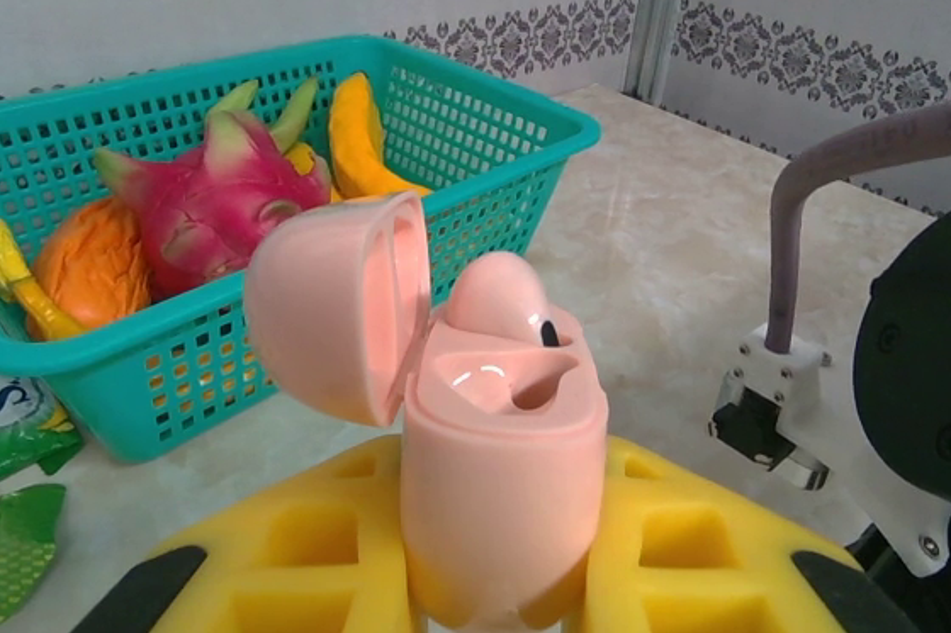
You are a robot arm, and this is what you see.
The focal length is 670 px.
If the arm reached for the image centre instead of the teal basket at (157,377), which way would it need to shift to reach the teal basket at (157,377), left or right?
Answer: left
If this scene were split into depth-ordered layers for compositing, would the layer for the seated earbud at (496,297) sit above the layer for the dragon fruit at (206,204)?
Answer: yes
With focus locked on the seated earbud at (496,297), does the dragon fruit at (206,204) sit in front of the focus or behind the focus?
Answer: behind the focus
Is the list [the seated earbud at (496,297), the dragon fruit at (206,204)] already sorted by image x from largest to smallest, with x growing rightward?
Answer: yes
